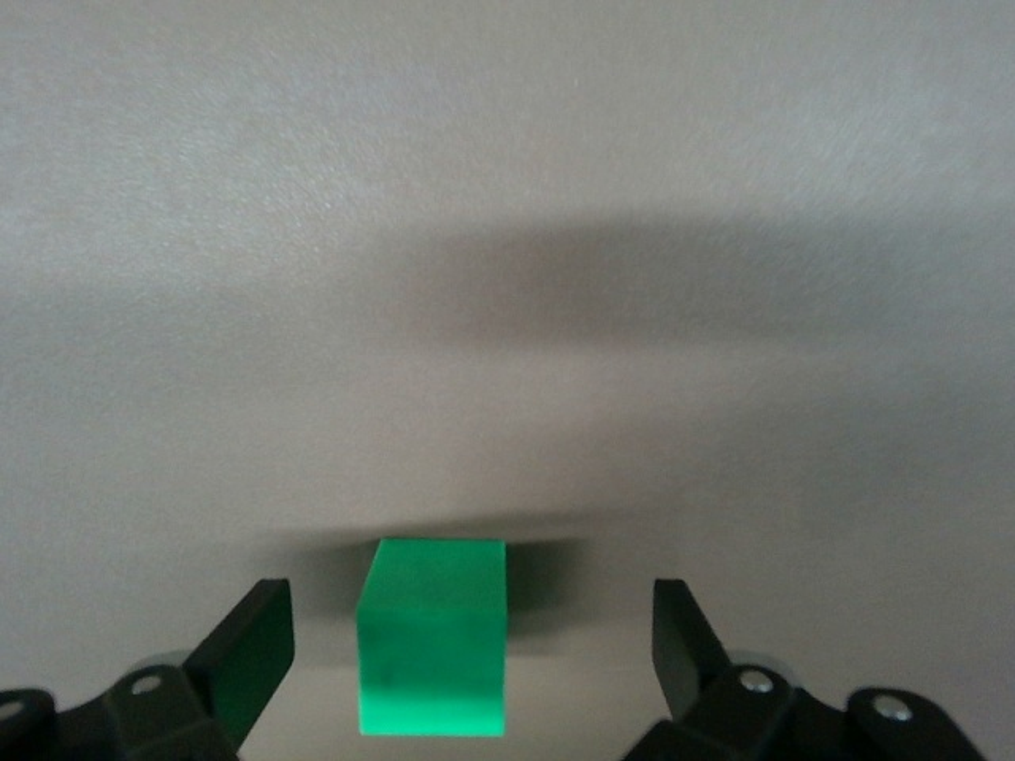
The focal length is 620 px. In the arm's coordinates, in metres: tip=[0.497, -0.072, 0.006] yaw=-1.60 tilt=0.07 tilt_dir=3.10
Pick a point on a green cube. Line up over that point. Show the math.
Green cube: pixel (432, 638)
Spot straight below the gripper: (473, 619)
Error right in the image ≈ -0.006 m
Error up in the image ≈ 0.014 m, ignoring height (the point only appears below the landing spot because of the viewpoint)
Image right, in the arm's axes = (cos(yaw), sin(yaw)) = (cos(-1.60), sin(-1.60)) = (-0.029, -1.000)
Image up, in the arm's axes = (-sin(yaw), cos(yaw)) = (1.000, -0.029)
Move = error right · image right + error up · image up = -0.006 · (-0.029, -1.000) + 0.014 · (1.000, -0.029) = (0.014, 0.006) m
New position = tip + move = (0.497, -0.072) + (0.014, 0.006) = (0.511, -0.066) m
Distance to move = √(0.014² + 0.006²) = 0.015 m
Lined up before the move (within 0.02 m)? 0.015 < 0.02, so yes
